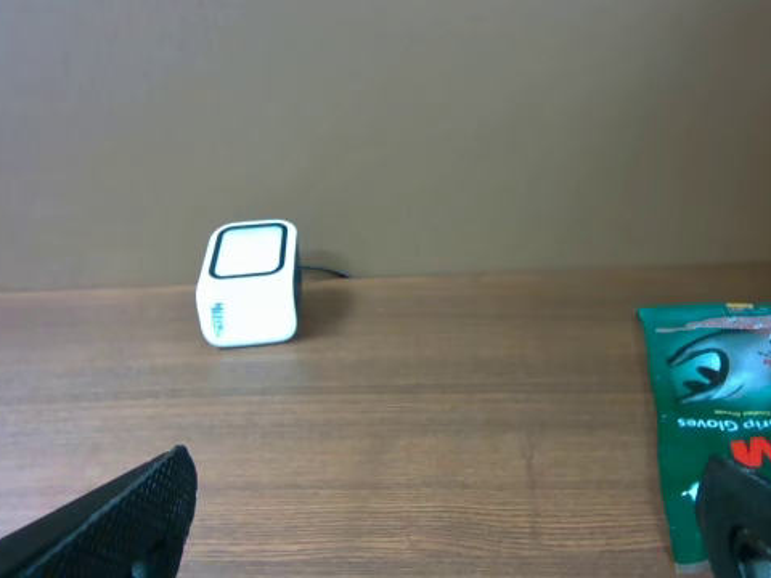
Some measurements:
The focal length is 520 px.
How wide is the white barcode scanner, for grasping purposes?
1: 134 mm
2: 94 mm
2
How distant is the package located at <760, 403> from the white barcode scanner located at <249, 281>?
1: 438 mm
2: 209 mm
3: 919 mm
1
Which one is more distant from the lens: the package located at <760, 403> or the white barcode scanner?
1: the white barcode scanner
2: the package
1
